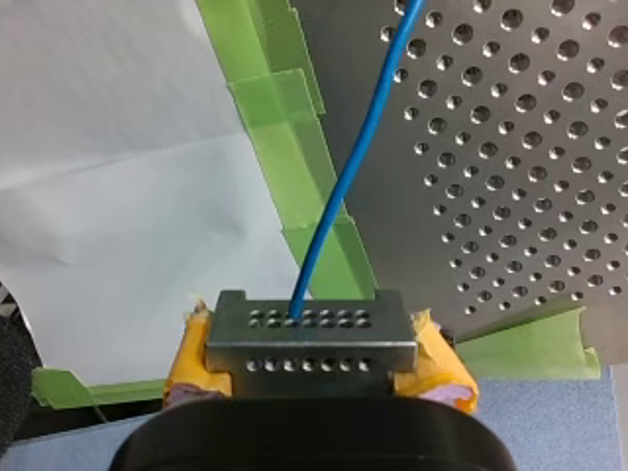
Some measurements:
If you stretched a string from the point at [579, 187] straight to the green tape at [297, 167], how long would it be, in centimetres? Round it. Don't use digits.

Fourteen centimetres

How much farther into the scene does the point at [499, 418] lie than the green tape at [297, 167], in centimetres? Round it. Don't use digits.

Fourteen centimetres

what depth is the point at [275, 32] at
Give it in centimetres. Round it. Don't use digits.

Twenty-seven centimetres

